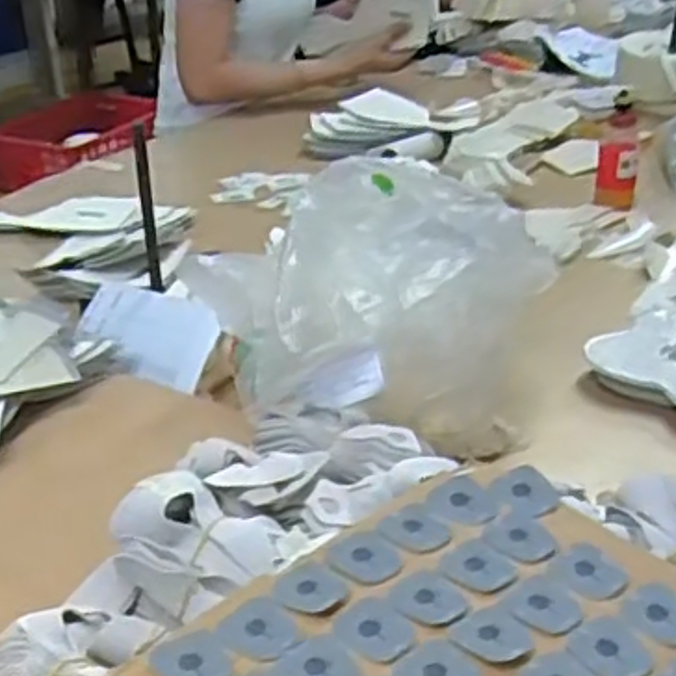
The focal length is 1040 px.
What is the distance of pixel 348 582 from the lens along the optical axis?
537 millimetres

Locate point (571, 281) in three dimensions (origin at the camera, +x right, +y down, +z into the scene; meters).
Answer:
(0.245, -0.059, 1.098)

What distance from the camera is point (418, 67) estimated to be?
6.236ft

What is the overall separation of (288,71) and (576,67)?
510 millimetres

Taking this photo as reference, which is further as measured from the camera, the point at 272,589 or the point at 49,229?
the point at 49,229

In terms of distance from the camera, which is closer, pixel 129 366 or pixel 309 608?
pixel 309 608

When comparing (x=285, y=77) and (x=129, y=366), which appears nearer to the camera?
(x=129, y=366)

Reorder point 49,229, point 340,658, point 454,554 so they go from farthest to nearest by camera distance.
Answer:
point 49,229
point 454,554
point 340,658

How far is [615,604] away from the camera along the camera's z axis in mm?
520

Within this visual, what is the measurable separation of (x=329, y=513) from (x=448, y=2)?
4.781ft

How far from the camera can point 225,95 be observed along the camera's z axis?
5.384ft

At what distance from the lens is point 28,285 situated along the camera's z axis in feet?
3.152

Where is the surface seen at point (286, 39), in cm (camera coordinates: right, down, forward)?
(-8.0, -46.9, 167.1)

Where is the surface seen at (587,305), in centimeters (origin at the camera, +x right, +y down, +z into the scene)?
(25.2, -3.2, 104.9)

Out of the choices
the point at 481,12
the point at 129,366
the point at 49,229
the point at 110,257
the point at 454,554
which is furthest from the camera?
the point at 481,12

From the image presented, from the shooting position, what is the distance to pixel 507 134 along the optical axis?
4.796 ft

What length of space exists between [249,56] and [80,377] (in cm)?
92.5

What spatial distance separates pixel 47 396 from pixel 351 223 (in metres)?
0.281

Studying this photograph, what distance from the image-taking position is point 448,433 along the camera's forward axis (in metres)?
0.775

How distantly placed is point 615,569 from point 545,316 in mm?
496

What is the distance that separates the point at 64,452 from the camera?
0.751m

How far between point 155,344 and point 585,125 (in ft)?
2.948

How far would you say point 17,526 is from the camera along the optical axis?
690mm
